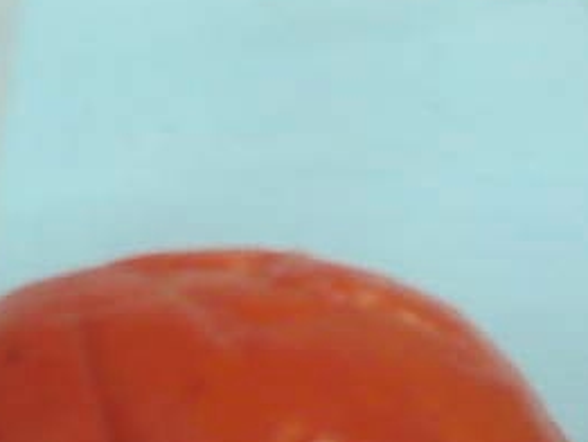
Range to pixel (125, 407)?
71 millimeters.
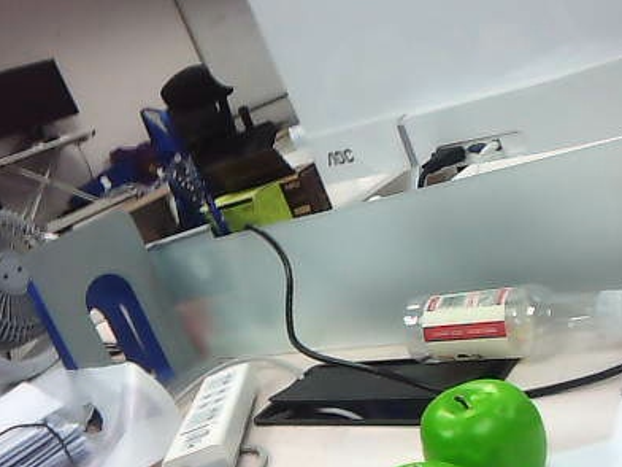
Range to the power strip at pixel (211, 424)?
676 millimeters.
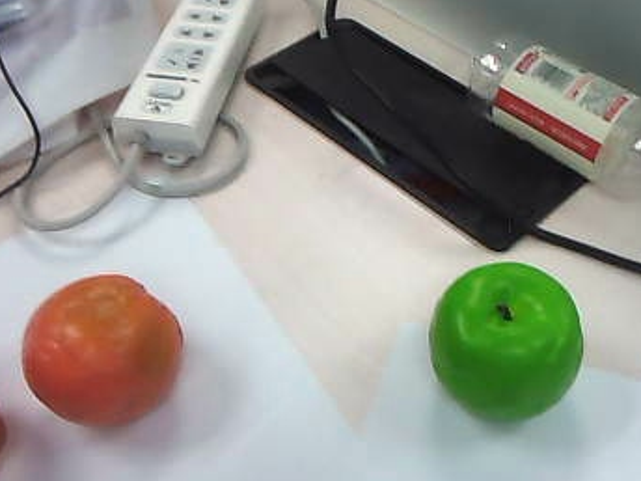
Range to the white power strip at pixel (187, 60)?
623 millimeters.
